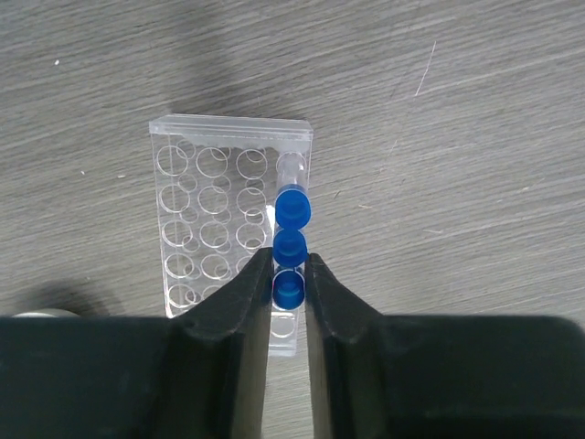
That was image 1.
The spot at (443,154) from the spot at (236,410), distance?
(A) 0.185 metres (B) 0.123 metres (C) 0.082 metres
A
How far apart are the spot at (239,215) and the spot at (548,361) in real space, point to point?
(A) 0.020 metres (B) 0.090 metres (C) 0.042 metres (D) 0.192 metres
D
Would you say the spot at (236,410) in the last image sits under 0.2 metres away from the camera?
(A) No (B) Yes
B
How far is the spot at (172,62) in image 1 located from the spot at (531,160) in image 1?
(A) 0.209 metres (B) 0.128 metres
A
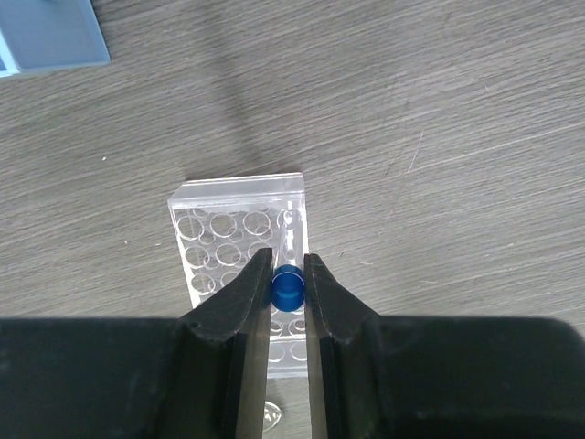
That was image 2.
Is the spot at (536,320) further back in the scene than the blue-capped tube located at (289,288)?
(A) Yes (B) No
B
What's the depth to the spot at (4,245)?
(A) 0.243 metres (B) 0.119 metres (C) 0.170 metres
A
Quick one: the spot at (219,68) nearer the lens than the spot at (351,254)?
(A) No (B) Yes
B
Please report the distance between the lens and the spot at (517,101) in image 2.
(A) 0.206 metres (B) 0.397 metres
A
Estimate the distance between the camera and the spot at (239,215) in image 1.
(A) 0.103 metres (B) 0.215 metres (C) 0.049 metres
B
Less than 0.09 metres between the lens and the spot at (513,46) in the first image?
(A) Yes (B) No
B
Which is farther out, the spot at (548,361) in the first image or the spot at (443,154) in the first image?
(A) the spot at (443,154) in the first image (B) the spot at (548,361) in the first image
A
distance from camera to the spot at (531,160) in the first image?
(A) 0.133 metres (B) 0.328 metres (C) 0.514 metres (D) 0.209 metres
D
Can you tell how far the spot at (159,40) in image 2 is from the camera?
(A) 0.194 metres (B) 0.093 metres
A
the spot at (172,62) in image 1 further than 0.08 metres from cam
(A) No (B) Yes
B
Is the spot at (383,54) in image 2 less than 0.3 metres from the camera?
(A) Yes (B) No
A
